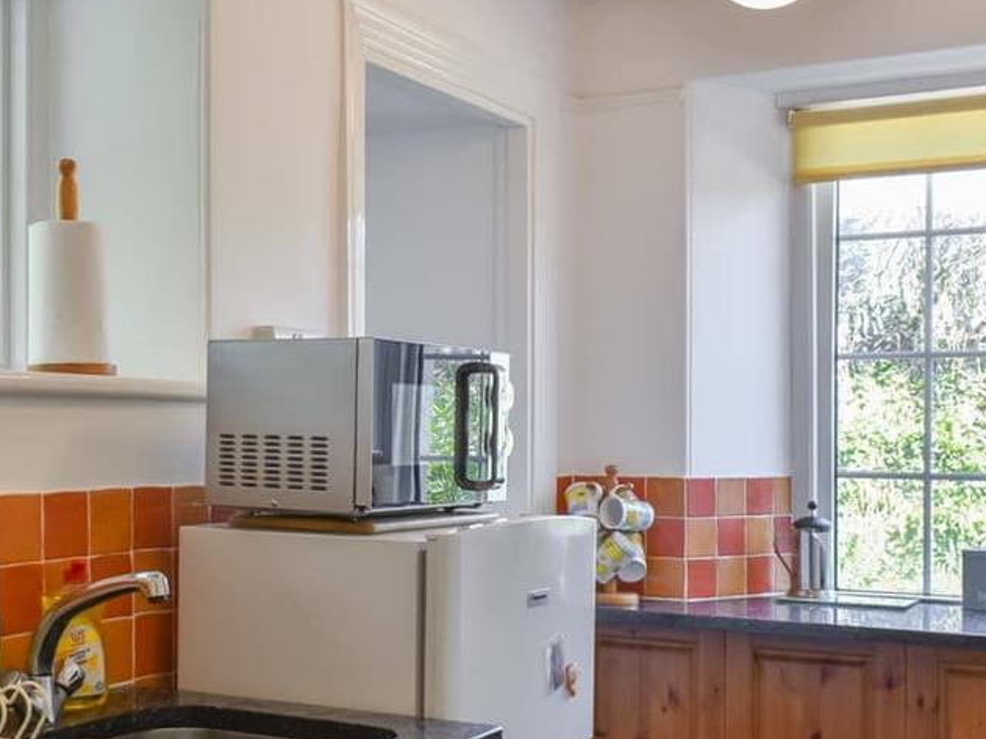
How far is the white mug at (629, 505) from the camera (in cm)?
340.8
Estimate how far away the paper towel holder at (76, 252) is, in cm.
216.4
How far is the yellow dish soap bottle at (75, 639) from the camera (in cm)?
204.7
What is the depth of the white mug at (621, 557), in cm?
342.0
